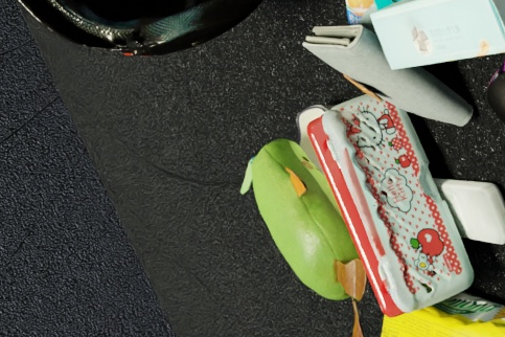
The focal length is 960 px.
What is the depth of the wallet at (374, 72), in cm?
83.1
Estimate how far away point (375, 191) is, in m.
0.845
